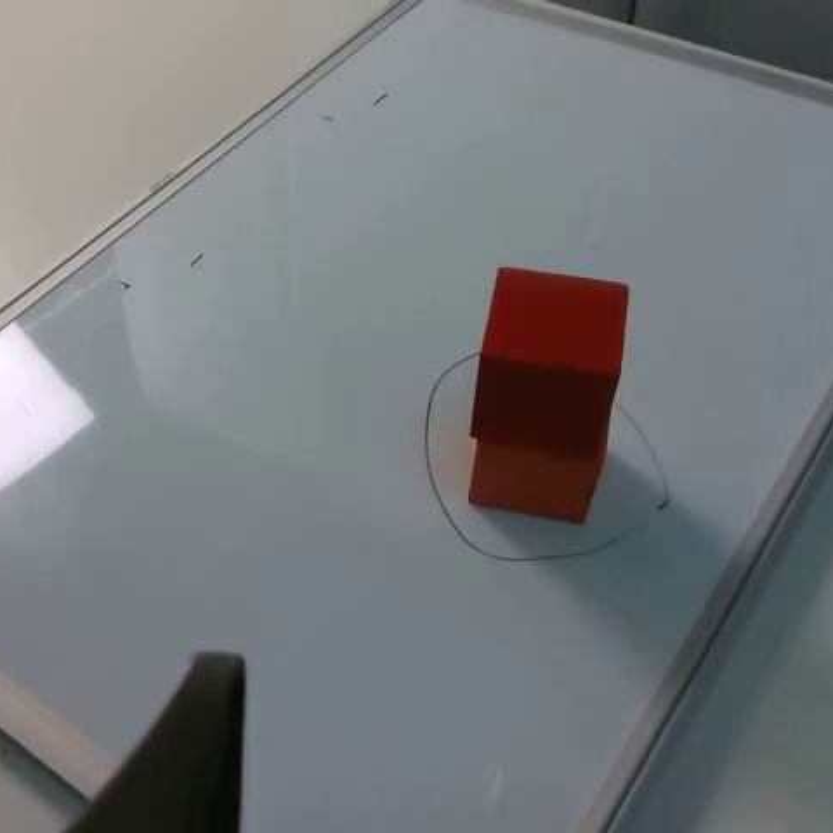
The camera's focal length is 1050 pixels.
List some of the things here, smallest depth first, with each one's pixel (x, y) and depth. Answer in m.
1. red cube: [552, 346]; 0.384 m
2. orange cube: [504, 478]; 0.438 m

